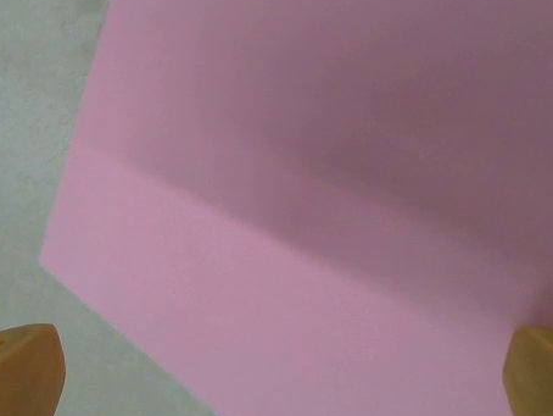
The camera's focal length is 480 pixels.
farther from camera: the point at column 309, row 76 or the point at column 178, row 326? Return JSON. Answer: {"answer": "point at column 178, row 326"}
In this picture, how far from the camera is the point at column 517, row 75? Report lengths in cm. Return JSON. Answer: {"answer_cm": 8.7}
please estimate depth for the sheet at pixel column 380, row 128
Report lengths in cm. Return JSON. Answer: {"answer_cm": 10.1}
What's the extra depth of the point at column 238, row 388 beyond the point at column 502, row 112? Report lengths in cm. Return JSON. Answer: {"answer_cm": 4.8}
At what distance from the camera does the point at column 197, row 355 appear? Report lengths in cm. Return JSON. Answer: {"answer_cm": 14.2}
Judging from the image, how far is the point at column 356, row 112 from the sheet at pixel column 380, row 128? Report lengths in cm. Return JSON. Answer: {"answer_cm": 0.6}
